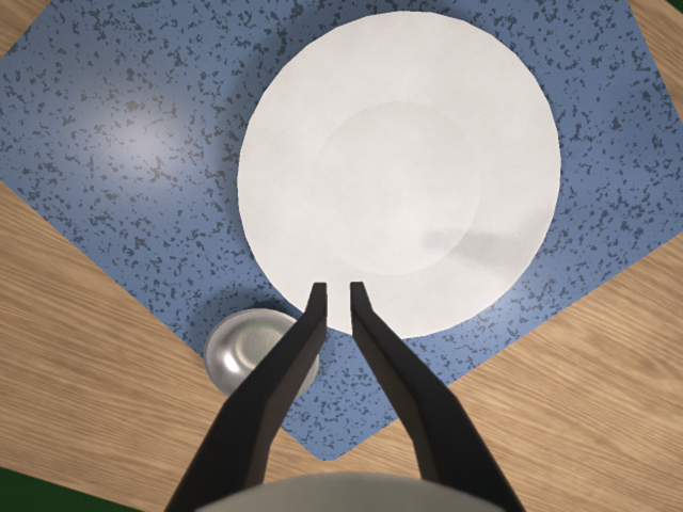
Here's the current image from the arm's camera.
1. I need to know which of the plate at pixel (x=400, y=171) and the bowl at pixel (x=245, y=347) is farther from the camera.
bowl
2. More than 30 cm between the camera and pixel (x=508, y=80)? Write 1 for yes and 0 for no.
0
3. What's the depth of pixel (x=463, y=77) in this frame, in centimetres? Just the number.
24.7
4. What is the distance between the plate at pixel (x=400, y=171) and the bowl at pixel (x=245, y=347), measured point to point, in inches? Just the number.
8.1
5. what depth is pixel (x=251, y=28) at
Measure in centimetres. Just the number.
24.5
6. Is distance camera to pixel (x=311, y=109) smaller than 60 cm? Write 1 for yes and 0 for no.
1
